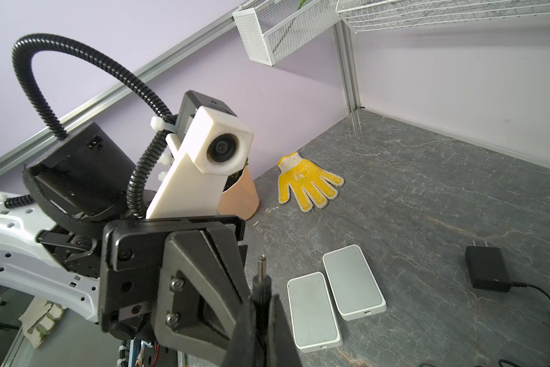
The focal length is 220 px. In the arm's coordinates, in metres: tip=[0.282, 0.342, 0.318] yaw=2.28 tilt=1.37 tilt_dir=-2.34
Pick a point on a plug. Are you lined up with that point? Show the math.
Plug: at (261, 281)
Where the gripper would land if it went straight down: below the image
Error right in the image ≈ 0.007 m
Error up in the image ≈ 0.006 m
Image right, in the arm's axes = (cos(yaw), sin(yaw)) = (cos(2.28), sin(2.28)) = (-0.651, 0.759)
Image up, in the arm's axes = (-sin(yaw), cos(yaw)) = (-0.759, -0.651)
Move = error right × image right + error up × image up = 0.007 × (-0.651, 0.759) + 0.006 × (-0.759, -0.651) = (-0.009, 0.001) m
Target = tip + move = (0.282, 0.342) + (-0.009, 0.001) = (0.273, 0.343) m
Length of the move = √((-0.009)² + 0.001²) = 0.009 m
Lined up (within 0.02 m)? 0.009 < 0.02, so yes
